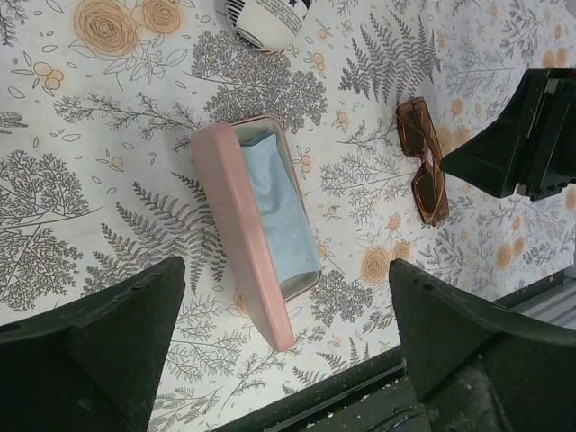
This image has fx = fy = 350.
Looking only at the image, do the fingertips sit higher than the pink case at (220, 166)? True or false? false
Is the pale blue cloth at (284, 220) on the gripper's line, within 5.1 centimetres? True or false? false
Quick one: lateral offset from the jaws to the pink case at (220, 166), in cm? left 4.0
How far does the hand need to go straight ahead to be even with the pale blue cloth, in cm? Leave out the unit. 12.5
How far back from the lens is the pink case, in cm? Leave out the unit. 21.0
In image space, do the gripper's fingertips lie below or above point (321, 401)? above
